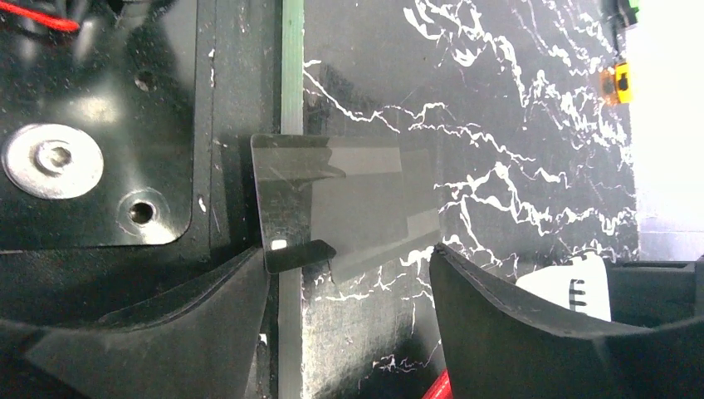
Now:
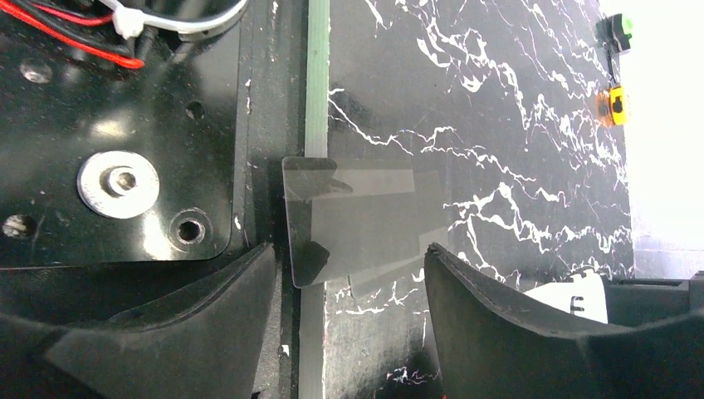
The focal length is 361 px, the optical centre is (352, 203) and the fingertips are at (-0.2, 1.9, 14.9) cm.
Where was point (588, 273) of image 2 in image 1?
[589, 256]
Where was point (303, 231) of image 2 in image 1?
[276, 213]
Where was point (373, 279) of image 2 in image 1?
[356, 264]
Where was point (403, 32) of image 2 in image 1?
[387, 0]
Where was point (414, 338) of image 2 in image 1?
[403, 325]
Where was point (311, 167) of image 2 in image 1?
[284, 145]
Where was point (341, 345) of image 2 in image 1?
[321, 333]
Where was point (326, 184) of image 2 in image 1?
[301, 163]
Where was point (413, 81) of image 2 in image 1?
[400, 54]
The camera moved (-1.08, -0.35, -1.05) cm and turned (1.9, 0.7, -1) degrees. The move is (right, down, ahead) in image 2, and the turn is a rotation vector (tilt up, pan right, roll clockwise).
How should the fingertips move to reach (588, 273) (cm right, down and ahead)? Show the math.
Match in image 1: (589, 256)
Lens distortion: small
With the camera's turn undone = (589, 256) rotated by (-1.9, -0.7, 1) degrees = (583, 272)
Parallax in x = 583 - 588 = -5 px, too small to triangulate
Depth by eye: about 29.5 cm
Right of the camera: about 19.5 cm
Down from the camera: about 5.8 cm
From the fingertips = (right, down, depth) - fingertips = (19.5, 5.8, 29.5) - (-0.2, 1.9, 14.9) = (19.7, 3.9, 14.6) cm
Between the fingers? no
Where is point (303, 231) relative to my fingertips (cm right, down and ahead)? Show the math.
Match in image 1: (276, 213)
Lens distortion: small
With the camera's turn undone = (276, 213) rotated by (-1.9, -0.7, 1) degrees = (271, 224)
Parallax in x = 271 - 303 = -32 px
Pixels from centre = 271 - 352 = -81 px
Depth = (focal length * move right - pixels from centre * move ahead) / parallax = (361 * (-1.08) - (-81) * (-1.05)) / (-32) = (-389.88 - 85.05) / (-32) = -474.93 / (-32) = 14.8 cm
Right of the camera = (x - centre x) * depth / focal length = (303 - 352) * 14.8 / 361 = -2.0 cm
Down from the camera = (y - centre y) * depth / focal length = (231 - 203) * 14.8 / 361 = 1.1 cm
From the fingertips = (right, down, depth) - fingertips = (-2.0, 1.1, 14.8) - (-0.2, 1.9, 14.9) = (-1.8, -0.8, -0.1) cm
Between the fingers? maybe
